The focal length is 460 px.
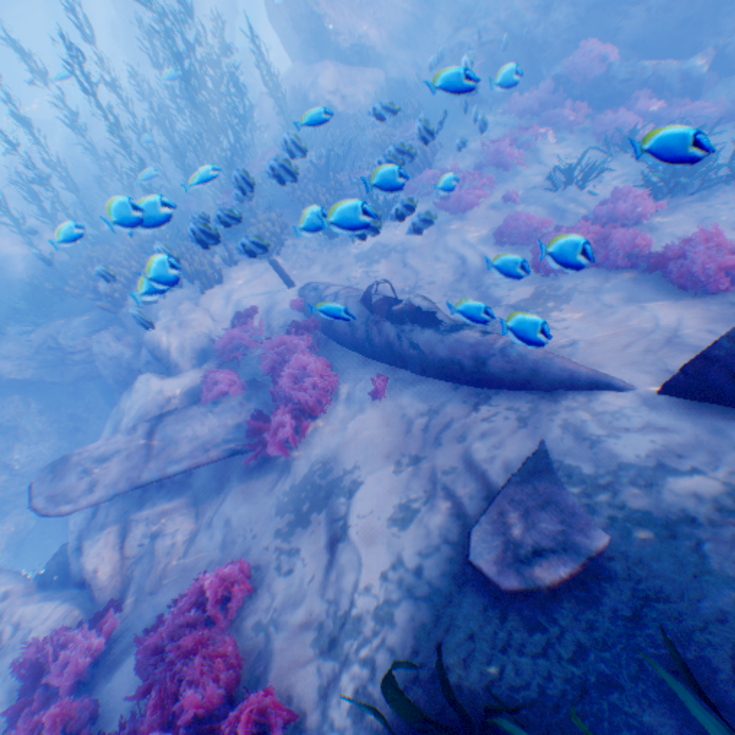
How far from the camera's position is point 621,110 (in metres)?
12.5

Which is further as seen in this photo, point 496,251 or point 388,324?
point 496,251

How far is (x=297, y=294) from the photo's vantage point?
11.7 meters

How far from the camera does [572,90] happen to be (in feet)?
45.1

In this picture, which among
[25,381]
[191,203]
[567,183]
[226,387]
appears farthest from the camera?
[191,203]

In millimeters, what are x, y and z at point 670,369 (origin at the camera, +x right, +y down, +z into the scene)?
(3316, 8, 5113)

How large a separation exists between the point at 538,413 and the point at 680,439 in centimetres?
149

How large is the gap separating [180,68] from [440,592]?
16.0 m

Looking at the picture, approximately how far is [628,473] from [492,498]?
1220 millimetres

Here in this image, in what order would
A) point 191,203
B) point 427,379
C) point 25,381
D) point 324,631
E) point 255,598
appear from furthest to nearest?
point 191,203 → point 25,381 → point 427,379 → point 255,598 → point 324,631

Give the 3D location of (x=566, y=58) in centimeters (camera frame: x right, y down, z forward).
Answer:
(624, -973, 1405)

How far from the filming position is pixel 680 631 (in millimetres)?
3226

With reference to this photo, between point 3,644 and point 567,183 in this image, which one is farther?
point 567,183

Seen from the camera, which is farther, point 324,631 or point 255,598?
point 255,598

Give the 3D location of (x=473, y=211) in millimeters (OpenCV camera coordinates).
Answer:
(2892, -4272, 12424)

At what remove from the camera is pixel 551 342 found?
7.02m

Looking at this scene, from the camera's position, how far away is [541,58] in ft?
49.9

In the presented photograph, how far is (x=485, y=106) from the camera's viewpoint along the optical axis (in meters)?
15.9

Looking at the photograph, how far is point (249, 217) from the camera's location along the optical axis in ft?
44.8

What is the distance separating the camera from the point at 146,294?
241 inches

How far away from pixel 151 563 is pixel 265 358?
13.5 ft

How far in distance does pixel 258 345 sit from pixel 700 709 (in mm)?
9163

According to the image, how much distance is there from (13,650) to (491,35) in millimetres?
20834
